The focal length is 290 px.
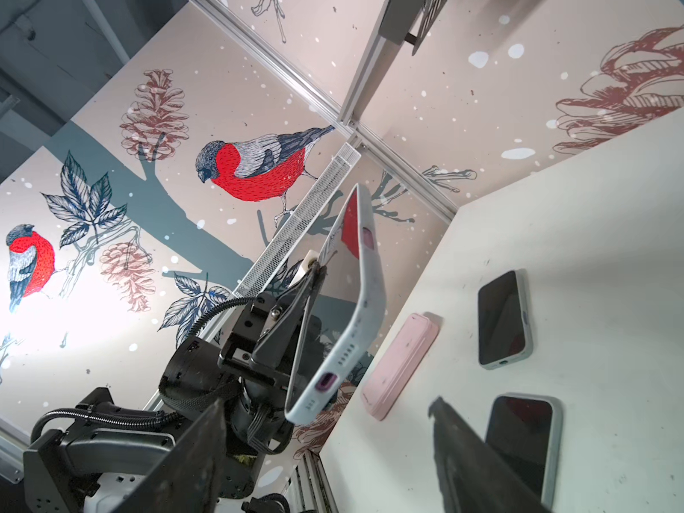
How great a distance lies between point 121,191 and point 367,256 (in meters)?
0.817

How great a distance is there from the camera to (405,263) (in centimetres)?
85.8

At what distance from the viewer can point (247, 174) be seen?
0.774 meters

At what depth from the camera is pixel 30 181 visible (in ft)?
2.110

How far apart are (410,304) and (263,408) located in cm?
54.7

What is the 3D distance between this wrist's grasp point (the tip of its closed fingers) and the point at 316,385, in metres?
0.018

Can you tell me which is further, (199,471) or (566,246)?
(566,246)

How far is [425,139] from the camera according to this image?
745 millimetres

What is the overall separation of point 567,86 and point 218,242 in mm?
769

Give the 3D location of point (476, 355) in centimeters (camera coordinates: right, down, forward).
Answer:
(20.2, 13.9, 44.7)

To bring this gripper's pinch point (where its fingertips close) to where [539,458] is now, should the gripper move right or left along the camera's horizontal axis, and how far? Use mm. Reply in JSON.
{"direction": "right", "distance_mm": 190}

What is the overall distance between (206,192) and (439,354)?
657 mm

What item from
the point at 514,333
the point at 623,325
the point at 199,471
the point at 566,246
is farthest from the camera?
the point at 566,246

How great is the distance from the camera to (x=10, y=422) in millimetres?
582

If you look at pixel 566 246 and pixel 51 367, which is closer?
pixel 566 246

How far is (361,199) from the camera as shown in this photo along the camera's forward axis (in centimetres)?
18.0

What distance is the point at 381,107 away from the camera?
74.9cm

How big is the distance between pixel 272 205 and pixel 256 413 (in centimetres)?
59.8

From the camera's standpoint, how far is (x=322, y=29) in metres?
0.657

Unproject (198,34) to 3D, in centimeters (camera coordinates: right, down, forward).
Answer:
(-40.1, -57.3, 77.4)

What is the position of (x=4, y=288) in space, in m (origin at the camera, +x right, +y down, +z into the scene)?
(-0.755, 0.068, 0.606)

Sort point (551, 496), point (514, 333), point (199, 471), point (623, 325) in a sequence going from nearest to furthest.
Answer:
point (199, 471), point (551, 496), point (623, 325), point (514, 333)

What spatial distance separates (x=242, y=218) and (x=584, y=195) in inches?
27.79

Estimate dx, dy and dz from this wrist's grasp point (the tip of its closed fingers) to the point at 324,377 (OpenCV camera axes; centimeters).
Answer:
(-0.3, -0.7, 1.5)

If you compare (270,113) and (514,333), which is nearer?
(514,333)

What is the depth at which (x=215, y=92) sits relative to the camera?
77.1 cm

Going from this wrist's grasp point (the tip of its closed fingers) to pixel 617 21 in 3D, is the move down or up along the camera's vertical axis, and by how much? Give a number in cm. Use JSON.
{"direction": "up", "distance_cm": 33.9}
